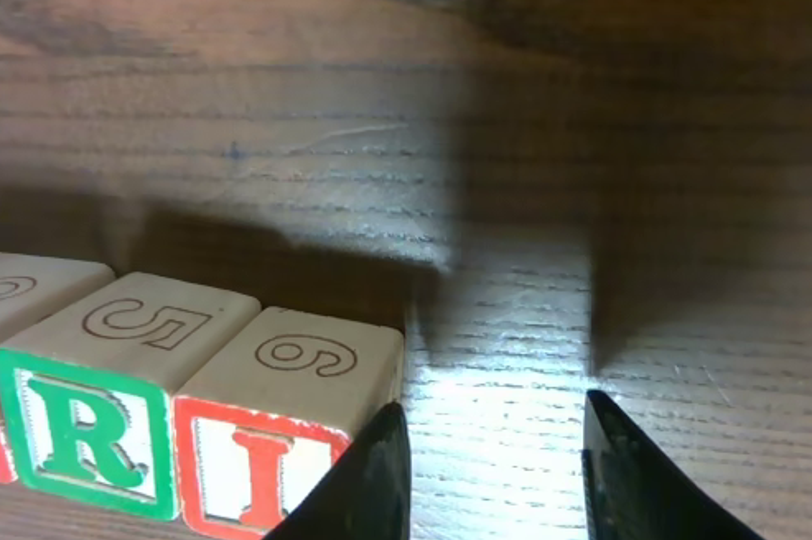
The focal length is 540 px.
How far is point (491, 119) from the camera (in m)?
0.09
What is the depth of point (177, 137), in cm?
9.9
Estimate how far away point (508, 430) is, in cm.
11.2
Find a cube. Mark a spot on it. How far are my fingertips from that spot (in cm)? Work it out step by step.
Where the fingertips would meet: at (479, 445), depth ≈ 9.5 cm
Cube: at (93, 369), depth ≈ 8.4 cm
Ahead = object depth − fingertip depth = 8.4 − 9.5 = -1.1 cm
Right of the fingertips ≈ -6.1 cm
Down from the fingertips ≈ -1.6 cm
Distance = √(ahead² + right² + down²) = √((-1.1)² + (-6.1)² + (-1.6)²) = 6.4 cm
